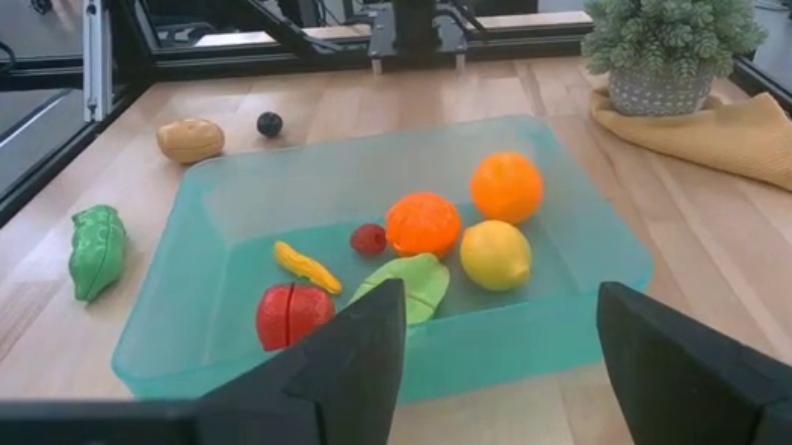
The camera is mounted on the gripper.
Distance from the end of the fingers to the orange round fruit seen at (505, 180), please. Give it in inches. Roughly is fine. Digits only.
9
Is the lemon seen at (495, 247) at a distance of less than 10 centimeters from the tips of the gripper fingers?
No.
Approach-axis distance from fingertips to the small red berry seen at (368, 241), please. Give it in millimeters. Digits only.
223
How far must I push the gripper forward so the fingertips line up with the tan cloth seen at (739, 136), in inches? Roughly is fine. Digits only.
13
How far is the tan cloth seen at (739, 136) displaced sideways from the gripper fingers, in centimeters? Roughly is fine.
23 to the right
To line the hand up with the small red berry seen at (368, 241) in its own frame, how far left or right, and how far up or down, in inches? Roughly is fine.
3 to the left / 3 down
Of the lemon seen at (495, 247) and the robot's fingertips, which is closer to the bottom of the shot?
The robot's fingertips.
